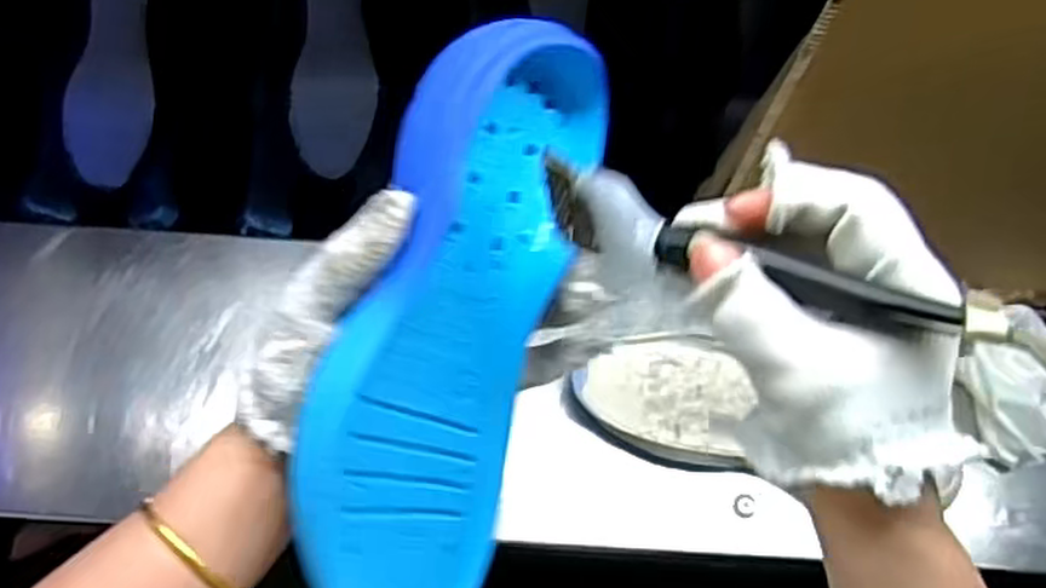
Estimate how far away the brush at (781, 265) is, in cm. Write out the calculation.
Edges: (546, 186), (962, 336)
Real size across the line of sight ~ 15.5 cm
Size in the image = sqrt((962 - 546)**2 + (336 - 186)**2) = 442 px
Focal length ~ 900 px
Depth = focal length * real size / size in the image = 900 * 15.5 / 442 = 31.6 cm
